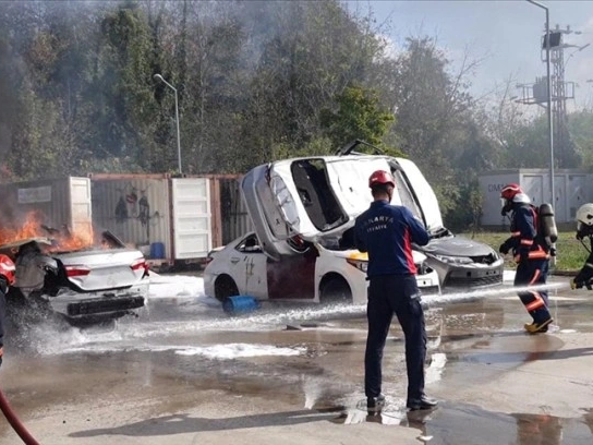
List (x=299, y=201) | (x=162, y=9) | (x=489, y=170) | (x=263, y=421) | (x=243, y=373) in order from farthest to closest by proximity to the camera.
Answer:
1. (x=489, y=170)
2. (x=162, y=9)
3. (x=299, y=201)
4. (x=243, y=373)
5. (x=263, y=421)

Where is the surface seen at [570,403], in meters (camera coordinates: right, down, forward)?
(2.02, 1.33, 5.74)

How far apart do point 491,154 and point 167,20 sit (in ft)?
82.7

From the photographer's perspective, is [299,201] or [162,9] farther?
[162,9]

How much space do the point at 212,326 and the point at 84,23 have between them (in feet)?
30.5

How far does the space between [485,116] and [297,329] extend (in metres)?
36.2

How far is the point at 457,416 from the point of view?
545 centimetres

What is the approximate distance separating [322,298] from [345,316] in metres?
0.41

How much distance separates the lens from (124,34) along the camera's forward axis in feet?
61.5

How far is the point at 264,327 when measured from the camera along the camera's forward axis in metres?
9.81

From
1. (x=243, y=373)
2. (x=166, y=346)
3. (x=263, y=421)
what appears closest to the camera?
(x=263, y=421)

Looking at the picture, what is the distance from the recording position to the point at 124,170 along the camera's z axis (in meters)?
24.4

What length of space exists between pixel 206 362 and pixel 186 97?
58.2 feet

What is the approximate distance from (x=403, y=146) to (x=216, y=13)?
975 centimetres

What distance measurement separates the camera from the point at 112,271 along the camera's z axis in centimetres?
875

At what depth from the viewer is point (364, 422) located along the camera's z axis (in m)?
5.35

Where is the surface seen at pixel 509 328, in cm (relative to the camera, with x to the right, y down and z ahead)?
(252, 126, 920)

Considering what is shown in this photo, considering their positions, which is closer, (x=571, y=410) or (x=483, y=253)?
(x=571, y=410)

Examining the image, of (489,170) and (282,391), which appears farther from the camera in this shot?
(489,170)

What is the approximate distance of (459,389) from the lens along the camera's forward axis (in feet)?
20.4

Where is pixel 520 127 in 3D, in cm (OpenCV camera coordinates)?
(1396, -595, 4845)

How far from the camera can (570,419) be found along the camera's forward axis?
17.5ft

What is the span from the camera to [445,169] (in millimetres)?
28339
